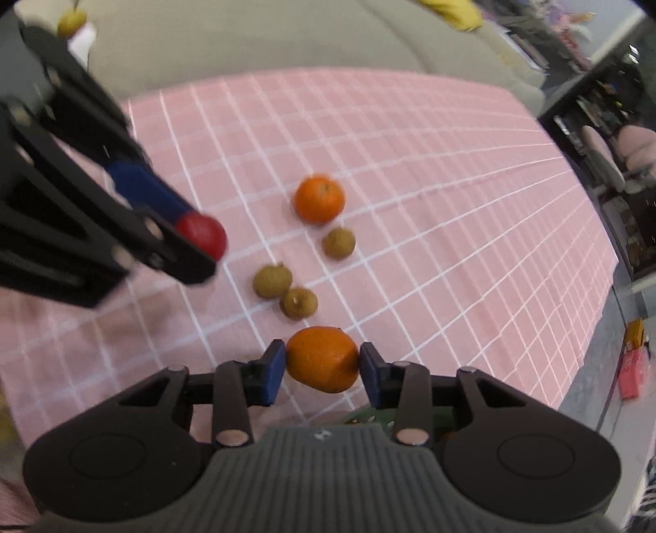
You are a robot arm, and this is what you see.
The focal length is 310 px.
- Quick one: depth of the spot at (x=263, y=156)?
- Approx. 28.3cm
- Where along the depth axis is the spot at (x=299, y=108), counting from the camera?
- Approx. 32.6cm
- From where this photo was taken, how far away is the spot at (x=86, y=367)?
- Approx. 16.7cm
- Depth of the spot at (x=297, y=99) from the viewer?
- Approx. 33.2cm
